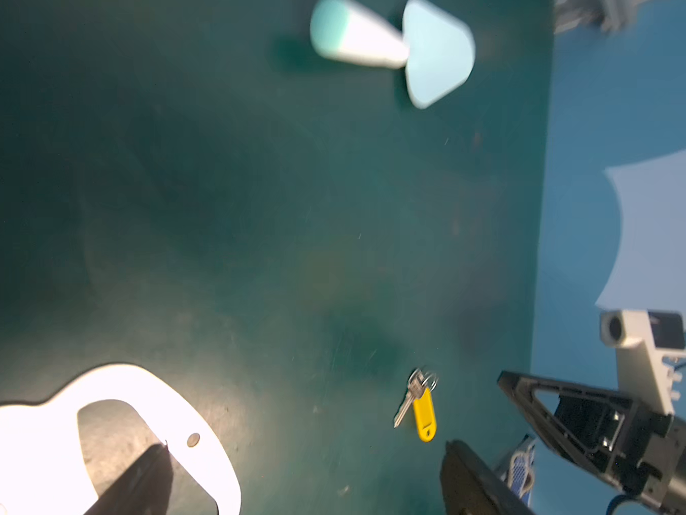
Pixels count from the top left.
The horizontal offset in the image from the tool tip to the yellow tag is 127 millimeters right.
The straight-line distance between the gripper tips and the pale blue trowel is 196 millimeters.
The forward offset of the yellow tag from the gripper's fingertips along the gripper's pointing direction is 180 millimeters.
